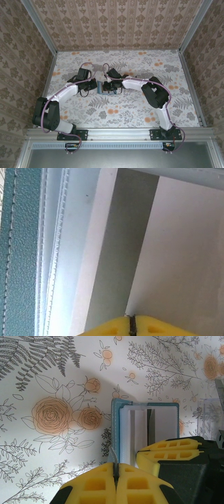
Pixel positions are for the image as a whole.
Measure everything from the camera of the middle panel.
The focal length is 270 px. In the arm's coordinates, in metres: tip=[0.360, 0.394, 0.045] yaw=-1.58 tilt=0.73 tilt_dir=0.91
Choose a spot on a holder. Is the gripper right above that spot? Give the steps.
Holder: at (22, 234)
Where the gripper would land: (169, 307)
Error right in the image ≈ -0.025 m
Error up in the image ≈ 0.035 m
Image right, in the arm's axes = (cos(yaw), sin(yaw)) = (cos(-1.58), sin(-1.58)) = (-0.009, -1.000)
Image up, in the arm's axes = (-sin(yaw), cos(yaw)) = (1.000, -0.009)
Move = error right × image right + error up × image up = -0.025 × (-0.009, -1.000) + 0.035 × (1.000, -0.009) = (0.035, 0.025) m
New position = tip + move = (0.360, 0.394) + (0.035, 0.025) = (0.395, 0.419) m
Length of the move = √(0.035² + 0.025²) = 0.043 m
Lined up (within 0.02 m)? 0.043 ≥ 0.02, so no
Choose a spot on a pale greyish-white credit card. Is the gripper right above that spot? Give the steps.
Pale greyish-white credit card: at (202, 255)
Where the gripper would land: (169, 307)
Error right in the image ≈ 0.025 m
Error up in the image ≈ 0.027 m
Image right, in the arm's axes = (cos(yaw), sin(yaw)) = (cos(-1.58), sin(-1.58)) = (-0.009, -1.000)
Image up, in the arm's axes = (-sin(yaw), cos(yaw)) = (1.000, -0.009)
Move = error right × image right + error up × image up = 0.025 × (-0.009, -1.000) + 0.027 × (1.000, -0.009) = (0.027, -0.025) m
New position = tip + move = (0.360, 0.394) + (0.027, -0.025) = (0.387, 0.369) m
Length of the move = √(0.027² + (-0.025)²) = 0.037 m
Lined up (within 0.02 m)? 0.037 ≥ 0.02, so no
